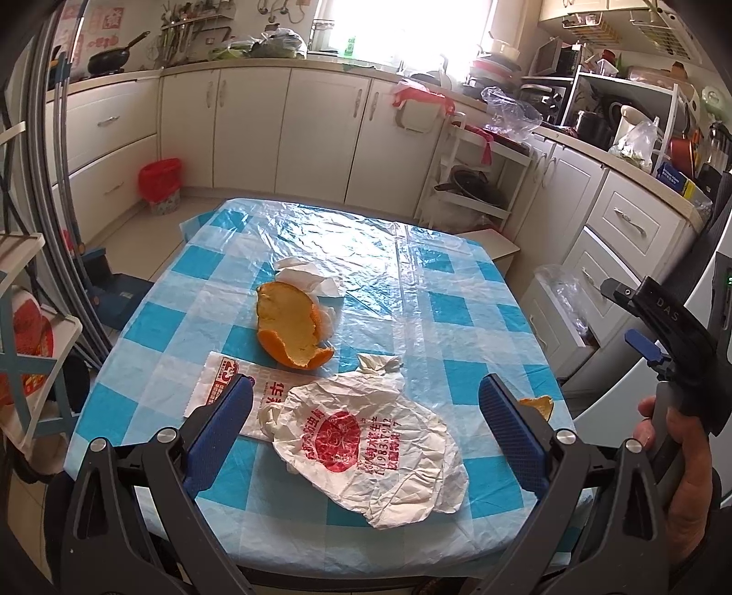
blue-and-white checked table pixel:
(458, 284)
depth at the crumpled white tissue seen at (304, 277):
26.9 cm
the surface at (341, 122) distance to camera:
109.8 cm
